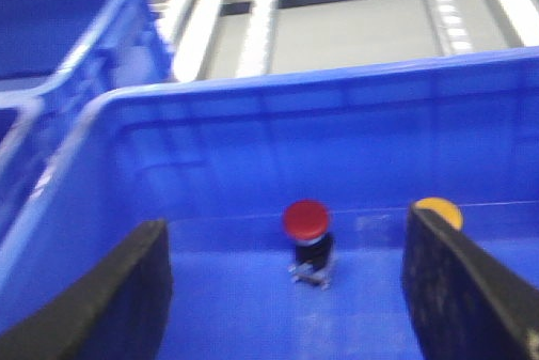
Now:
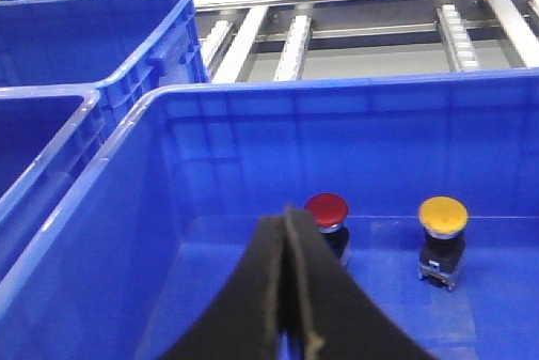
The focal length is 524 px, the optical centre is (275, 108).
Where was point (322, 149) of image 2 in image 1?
[298, 146]
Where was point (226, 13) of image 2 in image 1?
out of view
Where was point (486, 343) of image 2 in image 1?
hidden
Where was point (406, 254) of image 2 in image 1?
[397, 252]
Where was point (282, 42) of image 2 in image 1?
[250, 3]
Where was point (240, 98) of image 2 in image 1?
[201, 100]
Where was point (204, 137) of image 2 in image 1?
[166, 142]
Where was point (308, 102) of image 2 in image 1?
[279, 99]
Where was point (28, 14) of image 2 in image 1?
out of view
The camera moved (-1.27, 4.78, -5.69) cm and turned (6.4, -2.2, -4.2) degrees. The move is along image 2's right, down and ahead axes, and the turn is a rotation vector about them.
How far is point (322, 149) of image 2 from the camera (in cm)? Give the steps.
Same point in image 1: (298, 146)
Lens distortion: small
Corrected for the turn = (298, 146) rotated by (-6.4, 2.2, 4.2) degrees = (314, 208)
Disparity in y = 208 - 149 = 59 px
Pixels from centre = 208 - 108 = 100 px
Depth = (focal length · move down - pixels from centre · move ahead) / disparity = (524 · 4.78 - 100 · (-5.69)) / 59 = (2504.72 - (-569)) / 59 = 3073.72 / 59 = 52.1 cm
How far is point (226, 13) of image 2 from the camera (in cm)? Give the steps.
Same point in image 1: out of view, so can't triangulate
Depth by eye ≈ 116.3 cm
